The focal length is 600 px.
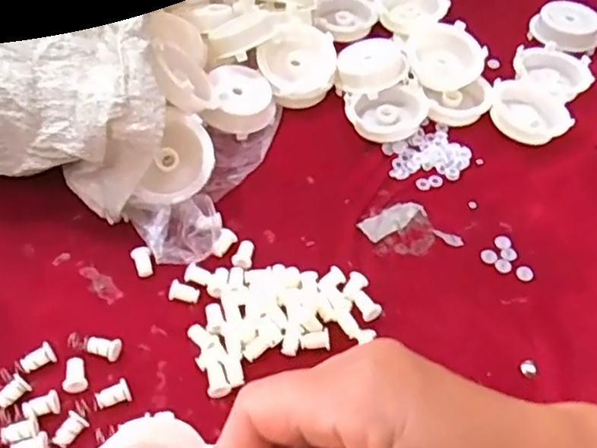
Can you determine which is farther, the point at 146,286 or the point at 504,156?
the point at 504,156

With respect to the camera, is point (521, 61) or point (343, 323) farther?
point (521, 61)

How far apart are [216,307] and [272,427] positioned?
147mm

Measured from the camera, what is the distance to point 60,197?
0.387 metres

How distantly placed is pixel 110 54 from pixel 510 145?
0.908 feet

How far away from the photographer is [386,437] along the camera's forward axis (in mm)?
180

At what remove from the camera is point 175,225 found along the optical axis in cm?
36.9

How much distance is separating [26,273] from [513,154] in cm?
33.0

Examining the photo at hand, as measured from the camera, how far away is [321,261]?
35.9 cm

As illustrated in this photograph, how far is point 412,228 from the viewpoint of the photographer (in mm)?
382

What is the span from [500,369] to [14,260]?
0.948 feet

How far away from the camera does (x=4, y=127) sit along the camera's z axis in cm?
34.5

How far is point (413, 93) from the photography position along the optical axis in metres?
0.445

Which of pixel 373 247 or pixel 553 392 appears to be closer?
pixel 553 392

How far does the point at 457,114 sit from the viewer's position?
439 millimetres

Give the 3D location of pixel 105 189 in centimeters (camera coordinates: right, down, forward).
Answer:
(-11.9, -2.1, 36.7)

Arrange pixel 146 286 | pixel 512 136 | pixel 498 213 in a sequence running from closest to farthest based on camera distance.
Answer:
pixel 146 286 → pixel 498 213 → pixel 512 136

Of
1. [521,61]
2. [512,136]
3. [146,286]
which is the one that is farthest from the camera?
[521,61]

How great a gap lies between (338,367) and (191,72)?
0.276 metres

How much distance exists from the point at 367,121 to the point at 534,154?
121 millimetres

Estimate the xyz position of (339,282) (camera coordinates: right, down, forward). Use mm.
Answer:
(24, 34, 348)

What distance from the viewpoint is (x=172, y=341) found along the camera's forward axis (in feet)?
1.077

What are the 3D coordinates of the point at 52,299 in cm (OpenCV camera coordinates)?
(-14.2, 4.4, 34.5)
